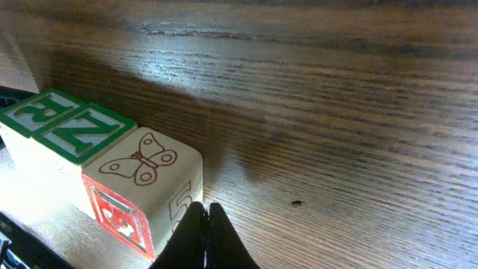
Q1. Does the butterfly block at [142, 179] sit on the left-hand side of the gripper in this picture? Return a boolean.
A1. True

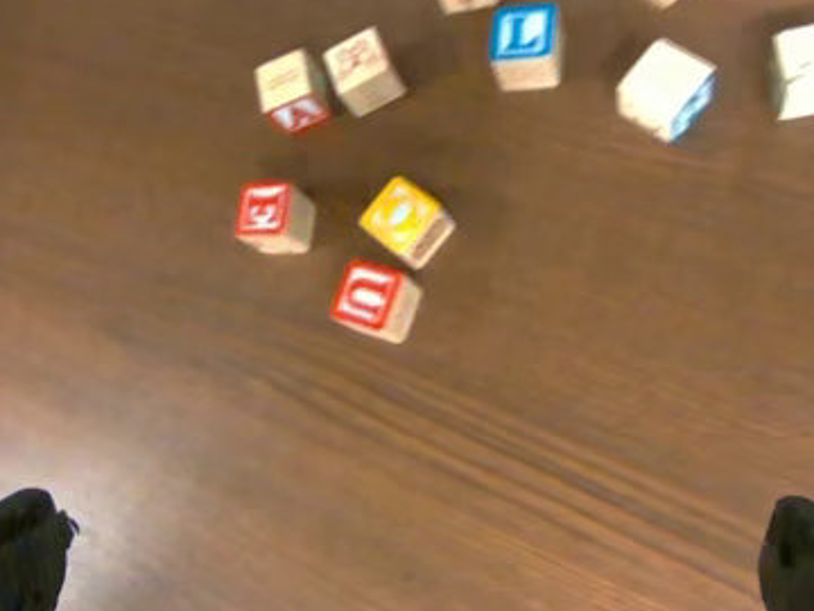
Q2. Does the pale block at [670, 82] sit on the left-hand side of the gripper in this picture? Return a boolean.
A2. False

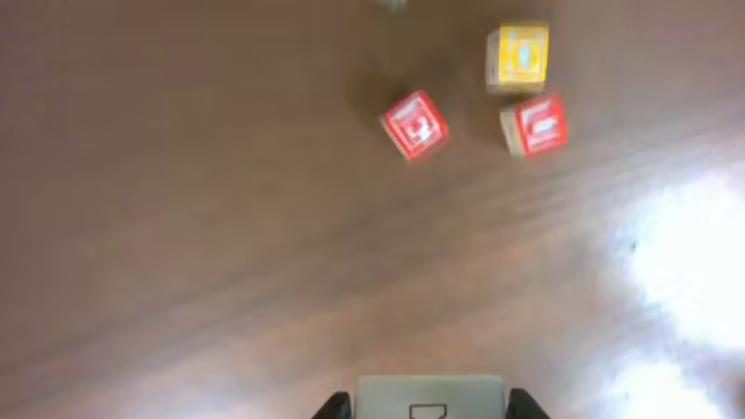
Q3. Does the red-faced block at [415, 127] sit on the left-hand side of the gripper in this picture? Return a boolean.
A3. True

